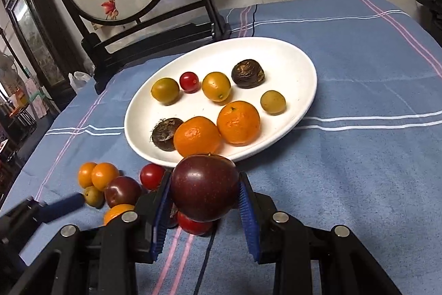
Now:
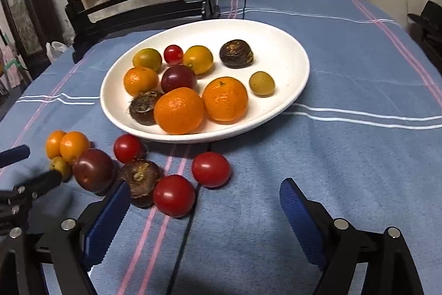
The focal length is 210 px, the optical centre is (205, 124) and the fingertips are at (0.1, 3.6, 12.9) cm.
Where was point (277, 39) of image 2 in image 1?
[285, 53]
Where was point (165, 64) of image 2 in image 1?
[182, 91]
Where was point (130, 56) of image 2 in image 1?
[148, 87]
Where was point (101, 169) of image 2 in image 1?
[130, 195]
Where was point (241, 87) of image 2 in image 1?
[251, 109]
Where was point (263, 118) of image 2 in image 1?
[275, 136]
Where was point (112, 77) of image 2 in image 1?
[134, 108]
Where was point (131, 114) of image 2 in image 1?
[154, 142]
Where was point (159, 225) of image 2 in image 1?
[184, 243]
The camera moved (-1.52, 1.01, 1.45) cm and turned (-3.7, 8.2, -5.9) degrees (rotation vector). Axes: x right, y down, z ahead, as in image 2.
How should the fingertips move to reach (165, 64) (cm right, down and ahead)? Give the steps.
Same point in image 1: (182, 91)
Lens distortion: too large to triangulate
Depth by eye ≈ 29.5 cm
Right of the camera ≈ -5.9 cm
Down from the camera ≈ -8.8 cm
Offset = (right, down, depth) − fingertips = (-5.9, -8.8, 29.5) − (0.1, 3.6, 12.9) = (-6.0, -12.4, 16.6) cm
If I closed now, would that point be between the fingertips? no
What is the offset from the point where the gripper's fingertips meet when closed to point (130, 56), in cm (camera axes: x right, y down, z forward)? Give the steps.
Same point in image 1: (148, 87)
Lens distortion: too large to triangulate
Depth by eye ≈ 29.4 cm
Right of the camera ≈ -11.5 cm
Down from the camera ≈ -10.3 cm
Offset = (right, down, depth) − fingertips = (-11.5, -10.3, 29.4) − (0.1, 3.6, 12.9) = (-11.6, -13.9, 16.5) cm
If I closed now, would that point be between the fingertips? no
